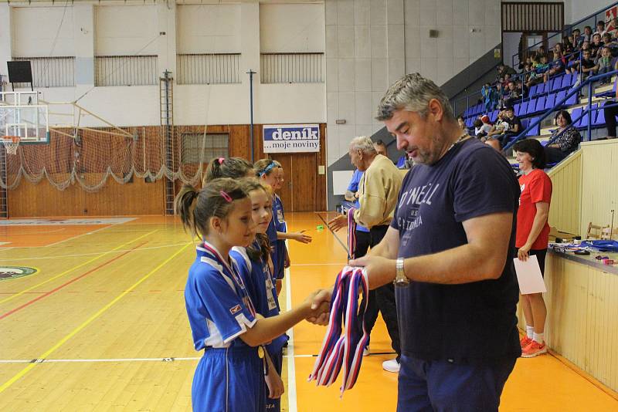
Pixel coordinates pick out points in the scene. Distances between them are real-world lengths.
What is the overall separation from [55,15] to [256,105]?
7.71 m

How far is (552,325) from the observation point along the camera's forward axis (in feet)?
14.5

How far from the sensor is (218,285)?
1.96 metres

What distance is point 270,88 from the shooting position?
19.0 m

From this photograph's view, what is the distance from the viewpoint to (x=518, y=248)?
14.7ft

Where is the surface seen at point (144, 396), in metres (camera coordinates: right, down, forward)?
(-1.15, 1.33, 3.80)

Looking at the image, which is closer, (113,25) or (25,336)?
(25,336)

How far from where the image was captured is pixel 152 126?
1894 cm

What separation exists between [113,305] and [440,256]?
5592 mm

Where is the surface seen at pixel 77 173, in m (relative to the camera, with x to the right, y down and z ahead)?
(-8.14, -1.13, 19.08)

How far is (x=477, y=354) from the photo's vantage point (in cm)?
173

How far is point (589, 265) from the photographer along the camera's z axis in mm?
3861

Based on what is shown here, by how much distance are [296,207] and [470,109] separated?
6.91m

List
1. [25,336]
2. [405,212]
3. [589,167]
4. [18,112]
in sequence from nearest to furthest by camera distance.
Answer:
1. [405,212]
2. [25,336]
3. [589,167]
4. [18,112]

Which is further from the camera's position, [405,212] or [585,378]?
[585,378]

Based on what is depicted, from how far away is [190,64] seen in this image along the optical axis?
62.6 ft

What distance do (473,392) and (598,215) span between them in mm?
5058

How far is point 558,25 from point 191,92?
1295 centimetres

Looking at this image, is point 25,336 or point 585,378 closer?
point 585,378

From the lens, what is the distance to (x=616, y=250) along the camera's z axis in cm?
421

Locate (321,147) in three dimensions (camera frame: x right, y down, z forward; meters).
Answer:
(0.45, -2.07, 19.23)

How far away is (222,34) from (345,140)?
5.70 meters

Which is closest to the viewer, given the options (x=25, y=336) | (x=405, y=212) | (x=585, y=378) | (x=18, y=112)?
(x=405, y=212)
